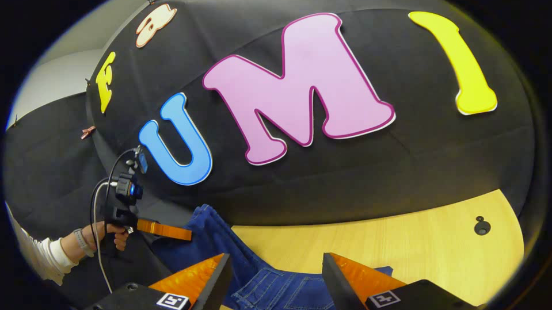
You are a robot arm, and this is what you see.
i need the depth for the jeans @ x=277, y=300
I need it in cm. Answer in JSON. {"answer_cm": 29.5}
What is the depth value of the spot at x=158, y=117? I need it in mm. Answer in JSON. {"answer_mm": 508}
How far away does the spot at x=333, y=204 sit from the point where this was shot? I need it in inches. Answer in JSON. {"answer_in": 18.3}
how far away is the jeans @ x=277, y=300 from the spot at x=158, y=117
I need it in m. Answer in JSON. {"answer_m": 0.690}
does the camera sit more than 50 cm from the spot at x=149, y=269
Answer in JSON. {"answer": true}
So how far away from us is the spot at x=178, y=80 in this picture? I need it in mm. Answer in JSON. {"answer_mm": 439}
